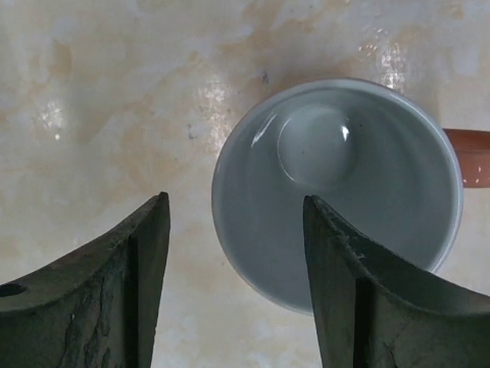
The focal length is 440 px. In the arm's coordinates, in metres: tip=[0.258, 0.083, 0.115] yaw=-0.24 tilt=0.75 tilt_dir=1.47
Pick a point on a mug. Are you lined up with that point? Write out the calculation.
Mug: pixel (335, 140)
Where the gripper would land if lowered vertically: (237, 200)
Offset right in the picture: about 0.040 m
Offset up in the picture: about 0.011 m
Picture right, in the arm's axes = (cos(yaw), sin(yaw)) = (cos(-0.24), sin(-0.24)) = (0.971, -0.238)
Picture up, in the arm's axes = (-sin(yaw), cos(yaw)) = (0.238, 0.971)
Move = offset right * picture right + offset up * picture up = 0.040 * (0.971, -0.238) + 0.011 * (0.238, 0.971) = (0.041, 0.001) m
New position = tip + move = (0.258, 0.083) + (0.041, 0.001) = (0.299, 0.084) m
Length of the move = sqrt(0.041^2 + 0.001^2) = 0.041 m
Lined up (within 0.02 m)? 0.041 >= 0.02, so no
